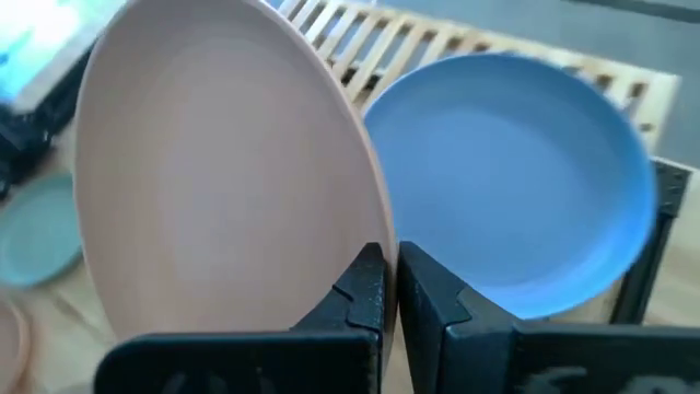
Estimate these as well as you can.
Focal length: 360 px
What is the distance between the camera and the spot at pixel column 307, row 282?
13.3 centimetres.
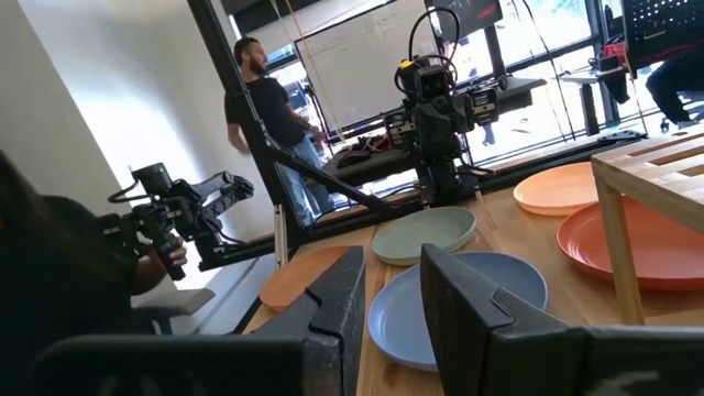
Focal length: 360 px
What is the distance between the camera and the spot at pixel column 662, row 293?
33.9 centimetres.
